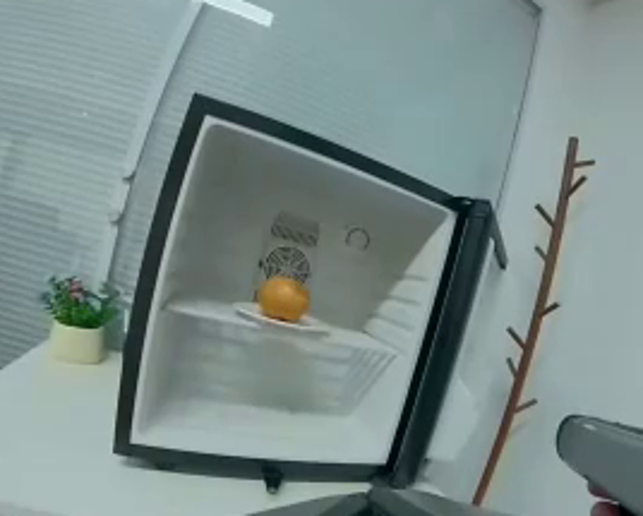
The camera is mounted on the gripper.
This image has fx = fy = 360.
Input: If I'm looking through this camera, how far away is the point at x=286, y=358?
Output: 26.4 in
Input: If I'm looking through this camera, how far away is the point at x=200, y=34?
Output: 34.8 in
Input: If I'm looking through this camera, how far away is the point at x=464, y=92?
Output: 43.5 in
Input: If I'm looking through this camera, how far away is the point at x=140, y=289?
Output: 16.2 in
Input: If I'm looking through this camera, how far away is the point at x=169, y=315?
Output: 19.6 in
